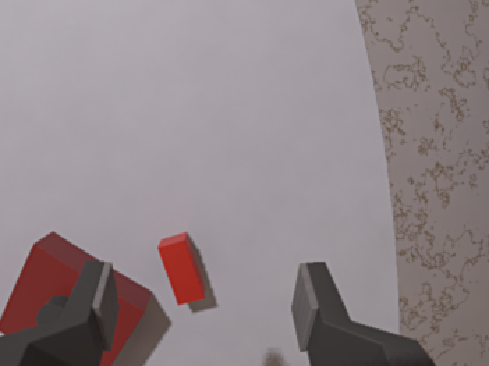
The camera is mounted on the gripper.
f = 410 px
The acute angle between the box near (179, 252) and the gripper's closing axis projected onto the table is 72°.
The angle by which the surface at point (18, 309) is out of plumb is 90°.
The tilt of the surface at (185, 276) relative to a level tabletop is 0°.
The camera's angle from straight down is 8°.
